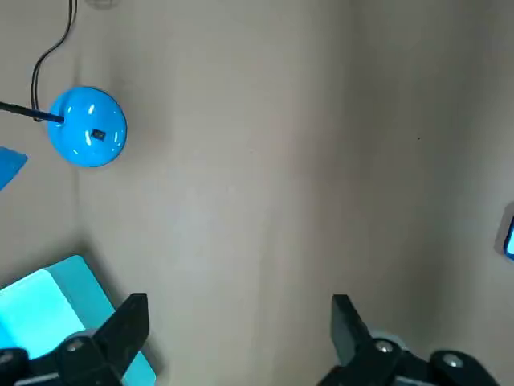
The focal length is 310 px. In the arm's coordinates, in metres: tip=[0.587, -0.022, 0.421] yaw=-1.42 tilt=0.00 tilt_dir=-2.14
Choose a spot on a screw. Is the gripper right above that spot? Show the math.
Screw: pixel (450, 359)
Spot straight below the gripper: (257, 195)
Offset right in the picture ≈ 0.065 m
Offset up in the picture ≈ 0.012 m (as if seen from straight overhead; perspective puts the point's pixel below the landing spot)
Picture right, in the arm's axes = (cos(yaw), sin(yaw)) = (cos(-1.42), sin(-1.42)) = (0.150, -0.989)
Picture up, in the arm's axes = (-sin(yaw), cos(yaw)) = (0.989, 0.150)
Move = offset right × picture right + offset up × picture up = 0.065 × (0.150, -0.989) + 0.012 × (0.989, 0.150) = (0.022, -0.062) m
New position = tip + move = (0.587, -0.022) + (0.022, -0.062) = (0.609, -0.084) m
Length of the move = √(0.022² + (-0.062)²) = 0.066 m
Lined up (within 0.02 m)? 0.066 ≥ 0.02, so no
